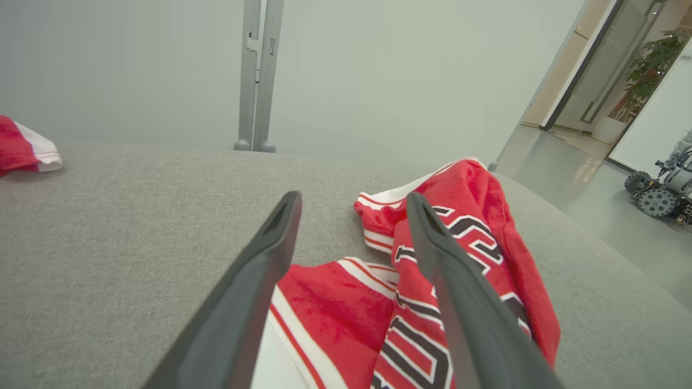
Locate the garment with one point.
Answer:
(416, 282)

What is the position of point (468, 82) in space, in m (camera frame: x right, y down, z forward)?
(0.401, -0.342, 0.856)

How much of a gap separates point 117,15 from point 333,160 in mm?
513

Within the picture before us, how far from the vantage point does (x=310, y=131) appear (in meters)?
0.77

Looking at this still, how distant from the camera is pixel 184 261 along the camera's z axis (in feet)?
0.70

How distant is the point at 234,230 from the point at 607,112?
497.5cm

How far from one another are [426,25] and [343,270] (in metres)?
0.73

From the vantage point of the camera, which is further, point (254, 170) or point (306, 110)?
point (306, 110)

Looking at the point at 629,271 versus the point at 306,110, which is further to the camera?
the point at 306,110

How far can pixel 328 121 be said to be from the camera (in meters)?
0.77

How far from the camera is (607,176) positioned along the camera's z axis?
251.2 centimetres

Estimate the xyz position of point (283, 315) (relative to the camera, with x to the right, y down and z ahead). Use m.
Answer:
(-0.044, 0.090, 0.183)

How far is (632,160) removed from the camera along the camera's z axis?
2669 mm

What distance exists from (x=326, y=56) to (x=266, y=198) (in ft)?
1.64

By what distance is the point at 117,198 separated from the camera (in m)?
0.25

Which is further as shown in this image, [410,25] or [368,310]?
[410,25]

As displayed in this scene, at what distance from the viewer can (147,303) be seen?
0.587 feet

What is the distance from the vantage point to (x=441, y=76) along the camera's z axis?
0.81 meters
